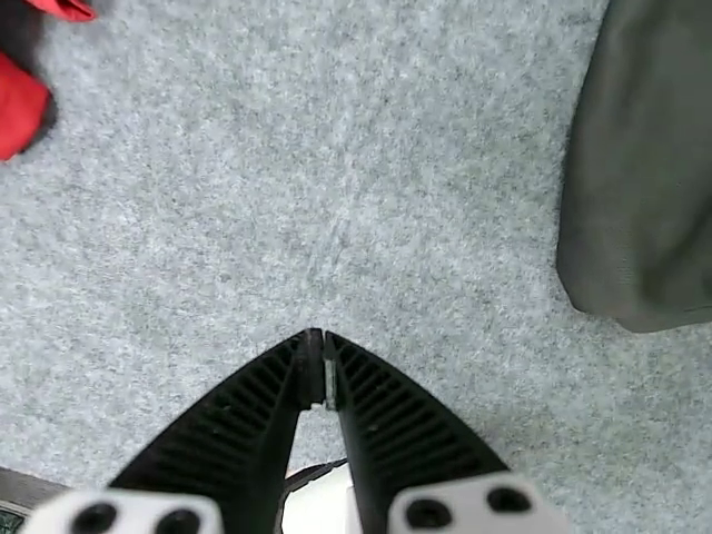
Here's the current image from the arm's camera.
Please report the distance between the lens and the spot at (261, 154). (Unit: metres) roughly 0.203 m
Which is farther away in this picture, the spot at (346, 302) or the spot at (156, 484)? the spot at (346, 302)
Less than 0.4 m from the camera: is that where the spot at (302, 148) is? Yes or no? yes
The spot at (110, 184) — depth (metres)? roughly 0.209 m
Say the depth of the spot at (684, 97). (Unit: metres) roughly 0.190 m
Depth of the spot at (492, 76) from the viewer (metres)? roughly 0.191 m
